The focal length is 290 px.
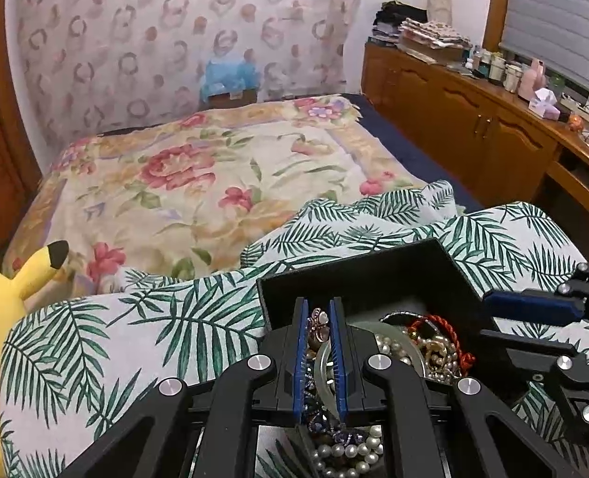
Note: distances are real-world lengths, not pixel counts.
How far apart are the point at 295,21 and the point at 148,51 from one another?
0.943 m

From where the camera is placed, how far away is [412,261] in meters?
0.188

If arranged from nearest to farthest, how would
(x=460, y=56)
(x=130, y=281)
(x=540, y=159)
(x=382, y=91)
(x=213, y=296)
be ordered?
(x=213, y=296)
(x=130, y=281)
(x=540, y=159)
(x=460, y=56)
(x=382, y=91)

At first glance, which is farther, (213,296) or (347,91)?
(347,91)

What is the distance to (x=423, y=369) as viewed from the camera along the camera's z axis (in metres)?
0.154

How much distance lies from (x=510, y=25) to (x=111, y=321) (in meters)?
2.088

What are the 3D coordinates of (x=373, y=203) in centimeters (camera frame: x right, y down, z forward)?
(18.4, -8.4, 65.5)

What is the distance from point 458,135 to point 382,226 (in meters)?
1.107

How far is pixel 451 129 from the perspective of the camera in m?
1.270

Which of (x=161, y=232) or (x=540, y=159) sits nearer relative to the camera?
(x=161, y=232)

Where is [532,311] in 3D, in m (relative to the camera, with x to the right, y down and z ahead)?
(0.123, 0.039, 0.109)

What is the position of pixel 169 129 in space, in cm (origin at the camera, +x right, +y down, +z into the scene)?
(-53.2, -45.2, 106.7)

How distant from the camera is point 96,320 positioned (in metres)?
0.196

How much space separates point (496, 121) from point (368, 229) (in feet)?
3.406

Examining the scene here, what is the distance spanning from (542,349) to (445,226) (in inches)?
8.08

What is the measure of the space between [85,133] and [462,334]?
2.172 meters

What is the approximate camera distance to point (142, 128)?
110.2 cm

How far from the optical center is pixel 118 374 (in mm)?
169

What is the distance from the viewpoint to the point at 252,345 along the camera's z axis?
193 mm

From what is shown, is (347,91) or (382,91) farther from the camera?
(347,91)

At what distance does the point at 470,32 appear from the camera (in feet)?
4.021

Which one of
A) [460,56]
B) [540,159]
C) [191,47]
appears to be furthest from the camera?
[191,47]

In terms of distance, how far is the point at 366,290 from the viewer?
0.623 ft
